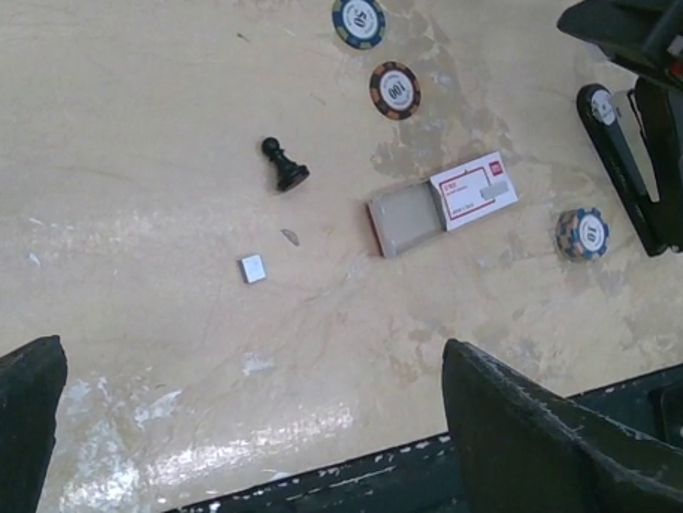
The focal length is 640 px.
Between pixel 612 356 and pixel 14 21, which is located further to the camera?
pixel 612 356

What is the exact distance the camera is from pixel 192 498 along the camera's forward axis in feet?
1.14

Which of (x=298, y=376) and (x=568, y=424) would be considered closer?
(x=568, y=424)

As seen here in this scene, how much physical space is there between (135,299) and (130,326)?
0.01 metres

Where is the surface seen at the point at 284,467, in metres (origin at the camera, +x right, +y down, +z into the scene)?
(-0.034, 0.124, 0.377)

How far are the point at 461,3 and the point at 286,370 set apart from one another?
29.4 cm

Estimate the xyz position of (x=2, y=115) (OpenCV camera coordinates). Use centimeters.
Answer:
(-17.4, -7.2, 31.2)

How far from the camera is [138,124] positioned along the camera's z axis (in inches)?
13.67

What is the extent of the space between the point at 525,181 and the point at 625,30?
14.5cm

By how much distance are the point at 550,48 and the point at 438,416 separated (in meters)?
0.30

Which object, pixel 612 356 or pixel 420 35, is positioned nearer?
pixel 420 35

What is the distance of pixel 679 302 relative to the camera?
1.879ft

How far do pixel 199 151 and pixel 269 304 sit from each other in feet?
0.32

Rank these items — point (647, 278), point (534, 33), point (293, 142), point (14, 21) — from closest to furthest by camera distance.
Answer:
point (14, 21) < point (293, 142) < point (534, 33) < point (647, 278)

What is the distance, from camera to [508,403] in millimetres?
109

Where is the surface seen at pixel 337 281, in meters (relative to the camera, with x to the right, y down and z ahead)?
(-0.004, 0.016, 0.404)

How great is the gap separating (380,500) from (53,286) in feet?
0.77

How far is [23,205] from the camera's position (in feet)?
1.03

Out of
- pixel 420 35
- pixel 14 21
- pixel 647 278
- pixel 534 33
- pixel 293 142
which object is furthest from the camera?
pixel 647 278

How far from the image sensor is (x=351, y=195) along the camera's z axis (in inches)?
16.32

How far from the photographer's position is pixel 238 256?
0.37 m

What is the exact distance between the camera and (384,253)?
0.42 metres

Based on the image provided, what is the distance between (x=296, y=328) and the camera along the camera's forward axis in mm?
387
